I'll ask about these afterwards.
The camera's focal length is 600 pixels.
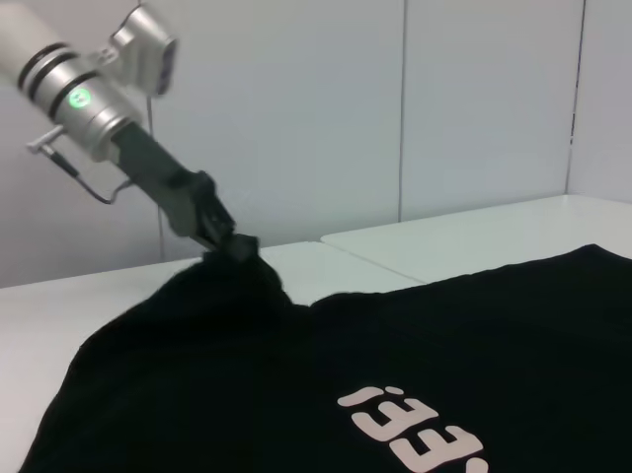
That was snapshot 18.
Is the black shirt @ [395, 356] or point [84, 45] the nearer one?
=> black shirt @ [395, 356]
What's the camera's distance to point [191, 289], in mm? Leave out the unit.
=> 548
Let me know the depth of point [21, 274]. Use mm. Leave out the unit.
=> 785
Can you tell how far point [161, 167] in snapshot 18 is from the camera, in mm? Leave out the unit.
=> 542
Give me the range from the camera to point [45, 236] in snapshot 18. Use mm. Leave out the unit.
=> 789
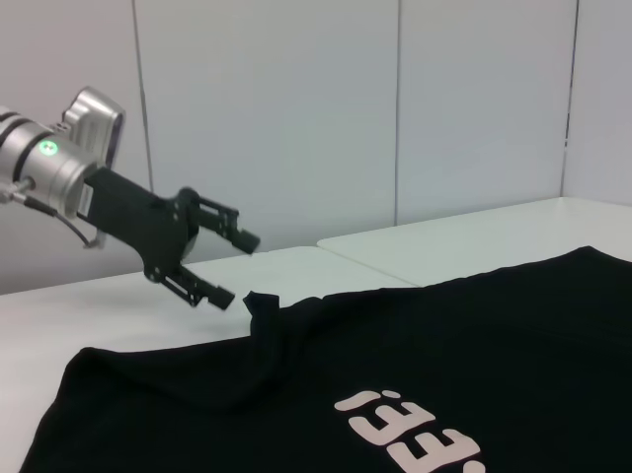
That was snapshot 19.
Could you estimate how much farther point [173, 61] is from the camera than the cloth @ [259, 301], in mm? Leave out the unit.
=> 252
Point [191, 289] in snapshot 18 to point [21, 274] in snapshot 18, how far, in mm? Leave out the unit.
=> 360
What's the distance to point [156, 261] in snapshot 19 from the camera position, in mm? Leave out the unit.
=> 551
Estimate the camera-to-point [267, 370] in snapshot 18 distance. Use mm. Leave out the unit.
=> 474
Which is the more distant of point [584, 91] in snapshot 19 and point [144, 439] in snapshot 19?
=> point [584, 91] in snapshot 19
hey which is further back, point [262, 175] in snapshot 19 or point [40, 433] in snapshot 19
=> point [262, 175] in snapshot 19
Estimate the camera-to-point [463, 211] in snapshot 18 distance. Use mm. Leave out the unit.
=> 1109
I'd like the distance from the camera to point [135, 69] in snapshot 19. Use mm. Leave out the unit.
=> 796
